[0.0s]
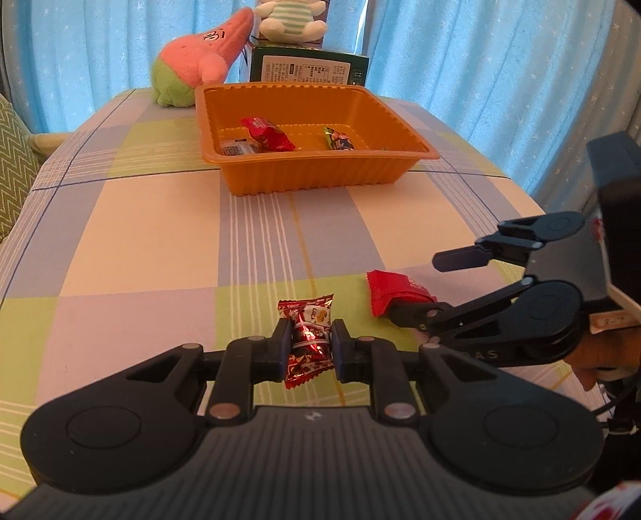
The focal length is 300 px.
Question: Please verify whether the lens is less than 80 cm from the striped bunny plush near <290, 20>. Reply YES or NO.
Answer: YES

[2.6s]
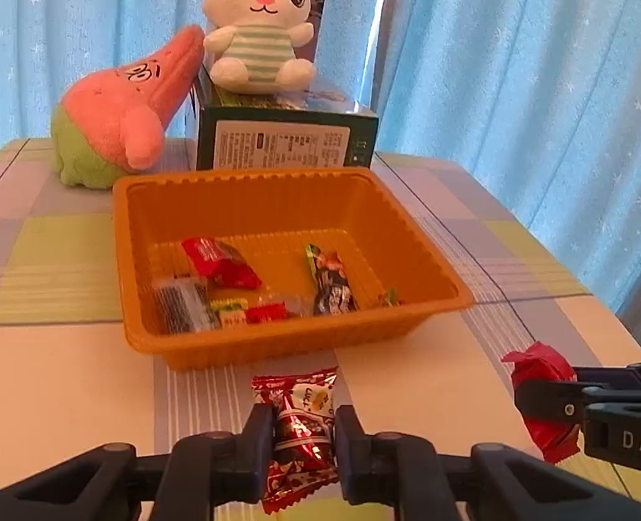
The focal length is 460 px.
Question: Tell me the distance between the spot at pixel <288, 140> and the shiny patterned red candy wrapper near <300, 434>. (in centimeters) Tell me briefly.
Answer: Approximately 40.3 cm.

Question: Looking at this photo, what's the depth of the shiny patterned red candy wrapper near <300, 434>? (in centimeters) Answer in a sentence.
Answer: It's roughly 13.9 cm from the lens.

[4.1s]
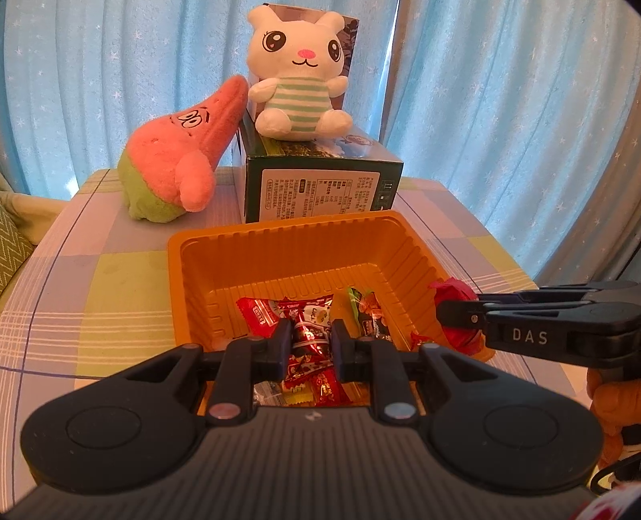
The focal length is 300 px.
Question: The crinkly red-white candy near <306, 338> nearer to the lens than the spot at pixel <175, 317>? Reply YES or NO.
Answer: YES

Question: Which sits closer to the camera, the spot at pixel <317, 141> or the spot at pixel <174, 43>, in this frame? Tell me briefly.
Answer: Closer: the spot at pixel <317, 141>

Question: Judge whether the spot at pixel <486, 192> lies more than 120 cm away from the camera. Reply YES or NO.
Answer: NO

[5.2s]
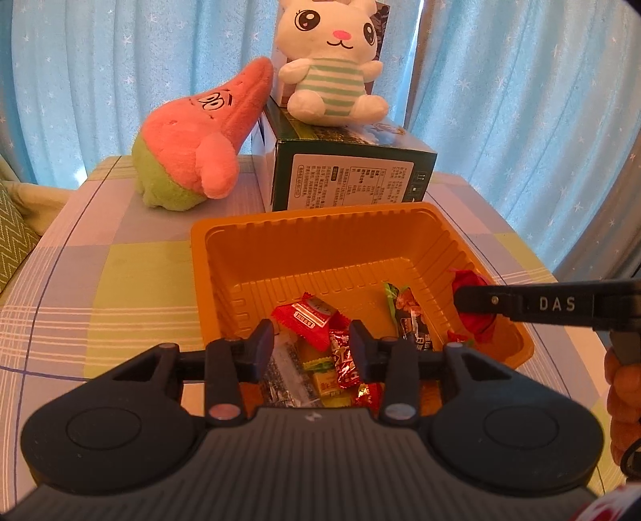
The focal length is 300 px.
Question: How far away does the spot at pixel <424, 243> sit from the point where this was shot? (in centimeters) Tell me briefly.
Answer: Roughly 33.1 cm.

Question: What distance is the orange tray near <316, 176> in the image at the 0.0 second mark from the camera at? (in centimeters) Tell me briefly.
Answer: About 30.7 cm from the camera.

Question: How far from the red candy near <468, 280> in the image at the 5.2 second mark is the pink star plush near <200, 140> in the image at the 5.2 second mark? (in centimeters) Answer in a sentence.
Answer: My estimate is 31.3 cm.

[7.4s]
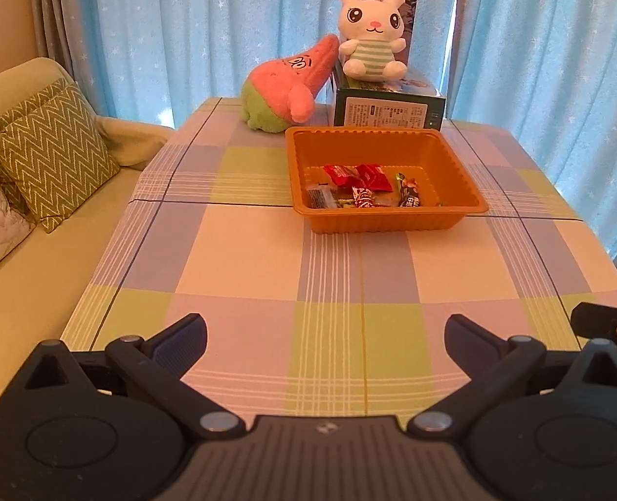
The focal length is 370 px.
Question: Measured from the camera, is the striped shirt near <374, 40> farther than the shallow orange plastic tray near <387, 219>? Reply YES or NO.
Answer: YES

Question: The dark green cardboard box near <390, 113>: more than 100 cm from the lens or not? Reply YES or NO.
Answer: NO

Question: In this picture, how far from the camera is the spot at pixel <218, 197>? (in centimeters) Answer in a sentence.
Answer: I'd estimate 54.2 cm.

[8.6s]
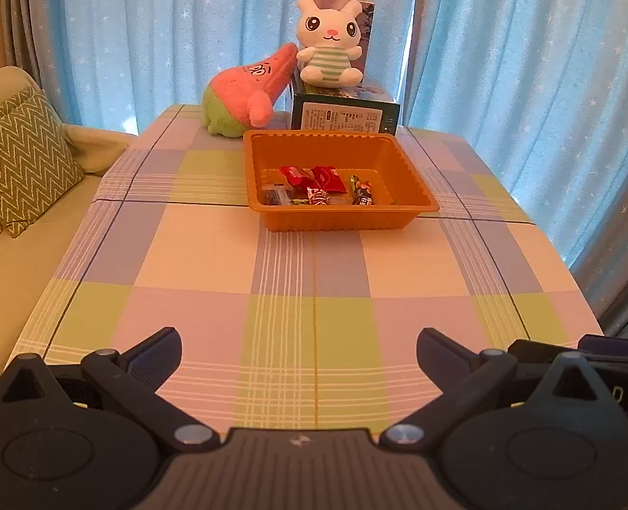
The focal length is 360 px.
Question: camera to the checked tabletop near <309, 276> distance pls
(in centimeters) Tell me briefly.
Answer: About 44.9 cm from the camera.

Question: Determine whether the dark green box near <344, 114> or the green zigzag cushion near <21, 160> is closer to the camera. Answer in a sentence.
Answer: The dark green box is the nearer one.

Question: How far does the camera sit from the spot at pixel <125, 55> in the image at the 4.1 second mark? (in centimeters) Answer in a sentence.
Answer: It's 46.9 cm away.

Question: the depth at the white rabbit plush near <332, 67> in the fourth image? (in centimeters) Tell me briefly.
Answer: Close to 27.0 cm.

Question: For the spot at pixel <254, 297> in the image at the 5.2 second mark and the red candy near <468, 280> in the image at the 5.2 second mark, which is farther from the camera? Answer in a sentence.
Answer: My answer is the spot at pixel <254, 297> in the image at the 5.2 second mark.

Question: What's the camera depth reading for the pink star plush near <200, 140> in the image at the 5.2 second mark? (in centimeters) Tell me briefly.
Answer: Somewhere near 31.7 cm.

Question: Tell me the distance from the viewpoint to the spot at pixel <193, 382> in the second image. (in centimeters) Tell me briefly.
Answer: Around 32.0 cm.

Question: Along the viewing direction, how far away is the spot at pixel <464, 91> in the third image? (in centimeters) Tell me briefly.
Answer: About 55.7 cm.

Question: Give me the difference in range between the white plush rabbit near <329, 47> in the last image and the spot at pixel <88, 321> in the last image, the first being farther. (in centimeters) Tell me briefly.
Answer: 22.4 cm.

